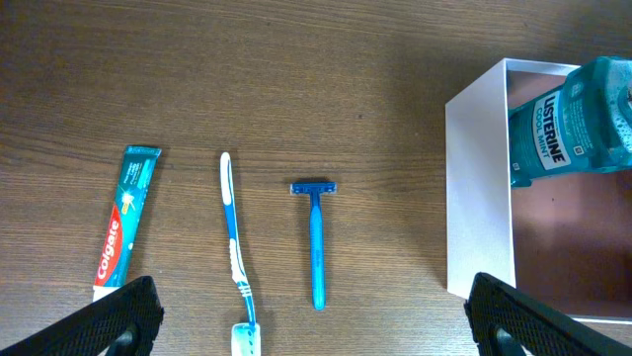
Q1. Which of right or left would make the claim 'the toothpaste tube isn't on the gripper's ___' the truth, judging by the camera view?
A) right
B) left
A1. A

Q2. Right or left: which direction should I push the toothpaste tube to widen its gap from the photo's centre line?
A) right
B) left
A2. B

